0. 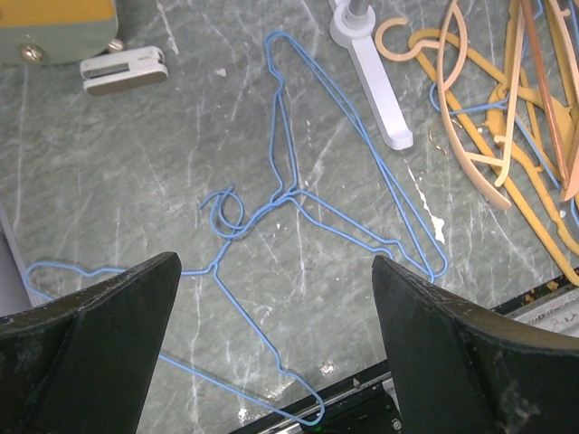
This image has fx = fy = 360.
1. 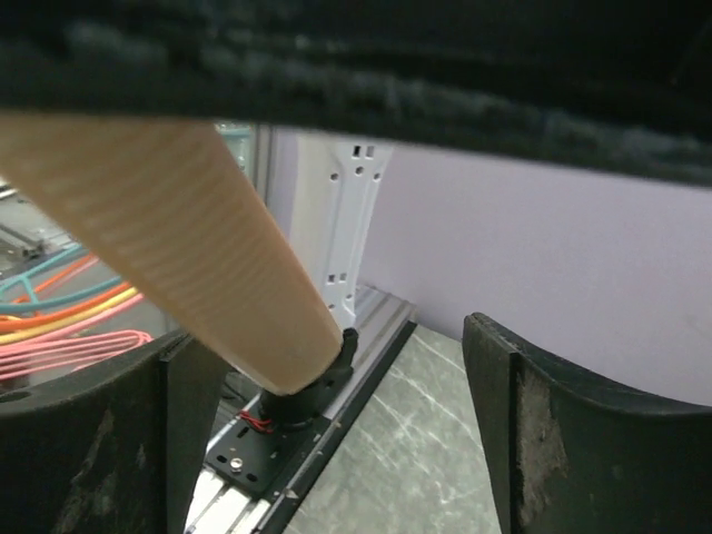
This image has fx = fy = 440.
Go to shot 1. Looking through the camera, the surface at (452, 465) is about 18.6 inches away.
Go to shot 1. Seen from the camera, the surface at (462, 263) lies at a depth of 25.5 inches.
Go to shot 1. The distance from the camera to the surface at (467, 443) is 19.7 inches.
